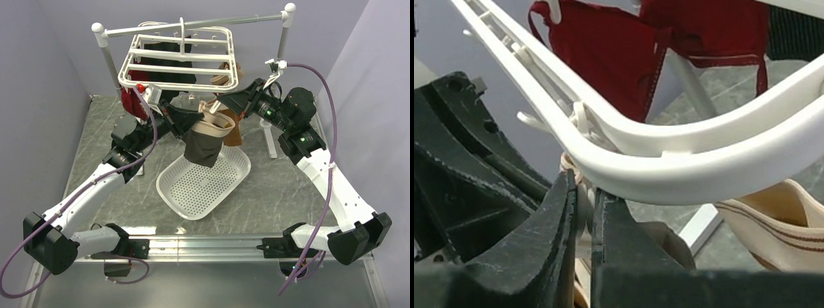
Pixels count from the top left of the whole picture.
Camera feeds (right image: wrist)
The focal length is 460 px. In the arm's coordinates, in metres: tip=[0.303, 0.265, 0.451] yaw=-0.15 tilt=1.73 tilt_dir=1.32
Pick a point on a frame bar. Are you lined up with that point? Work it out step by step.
Frame bar: pixel (725, 158)
Where the gripper would land, going straight down: (590, 182)
Gap right in the image ≈ 0.048 m
Gap up in the image ≈ -0.029 m, ignoring height (the point only appears above the landing spot because of the viewpoint)
Image right, in the arm's axes = (cos(yaw), sin(yaw)) = (cos(-0.15), sin(-0.15)) = (0.989, -0.149)
Image up, in the arm's axes = (-sin(yaw), cos(yaw)) = (0.149, 0.989)
Move = gap right × image right + gap up × image up = 0.048 × (0.989, -0.149) + (-0.029) × (0.149, 0.989) = (0.043, -0.036) m
Target = tip + move = (0.303, 0.265) + (0.043, -0.036) = (0.346, 0.229) m
Distance to move = √(0.043² + (-0.036)²) = 0.056 m
Lined up (within 0.02 m)? 0.056 ≥ 0.02, so no
